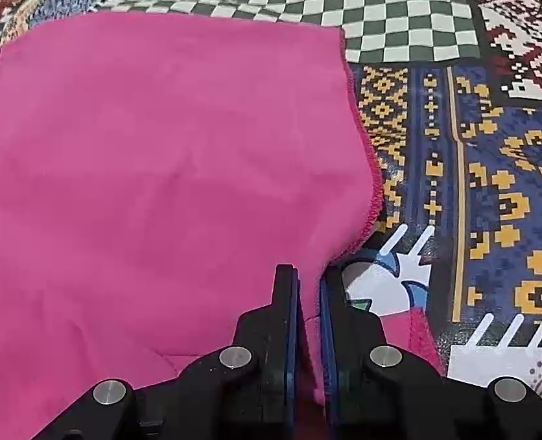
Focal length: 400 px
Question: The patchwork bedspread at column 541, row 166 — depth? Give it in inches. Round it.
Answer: 5 in

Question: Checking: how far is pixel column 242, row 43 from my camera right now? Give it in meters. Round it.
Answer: 0.21 m

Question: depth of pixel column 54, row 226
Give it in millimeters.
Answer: 144 mm

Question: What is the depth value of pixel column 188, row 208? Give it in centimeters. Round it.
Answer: 14 cm

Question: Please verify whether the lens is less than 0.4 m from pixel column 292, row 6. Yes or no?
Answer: Yes

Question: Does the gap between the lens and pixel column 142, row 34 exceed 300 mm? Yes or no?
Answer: No

